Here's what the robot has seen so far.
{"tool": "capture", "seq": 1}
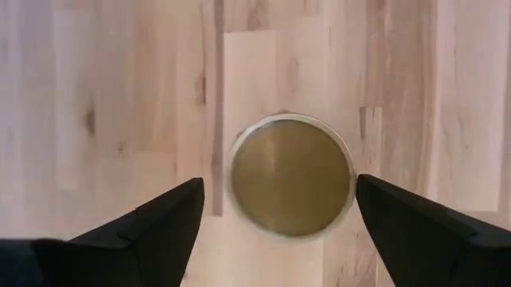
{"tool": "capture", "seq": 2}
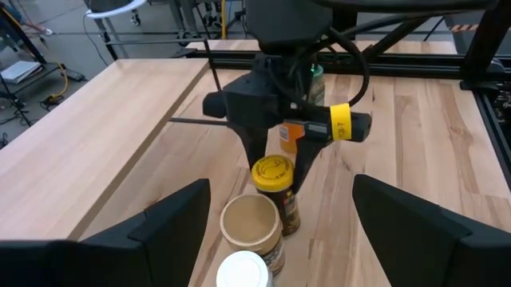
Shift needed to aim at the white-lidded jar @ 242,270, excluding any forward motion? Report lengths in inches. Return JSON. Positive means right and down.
{"right_in": -0.9, "down_in": 4.7}
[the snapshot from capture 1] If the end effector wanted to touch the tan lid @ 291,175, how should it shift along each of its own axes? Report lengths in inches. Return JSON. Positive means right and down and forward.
{"right_in": 0.2, "down_in": -0.2, "forward_in": 0.3}
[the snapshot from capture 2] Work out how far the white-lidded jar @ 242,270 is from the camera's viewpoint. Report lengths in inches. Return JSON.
{"result_in": 8.7}
